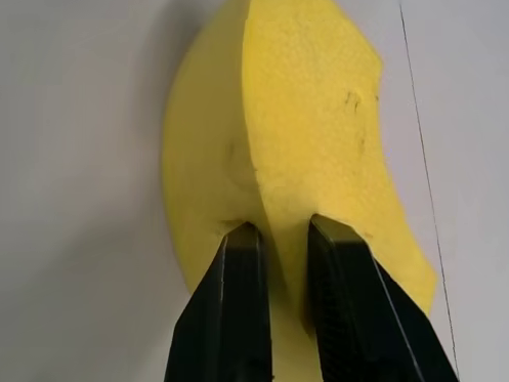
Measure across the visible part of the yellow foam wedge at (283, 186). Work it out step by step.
Real size ≈ 7.2 cm
Edges: (168, 216), (384, 161)
Size in the image = √((384 - 168)² + (216 - 161)²) = 223 px
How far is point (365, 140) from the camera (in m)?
0.13
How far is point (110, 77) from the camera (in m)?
0.12
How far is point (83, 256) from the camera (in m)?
0.11
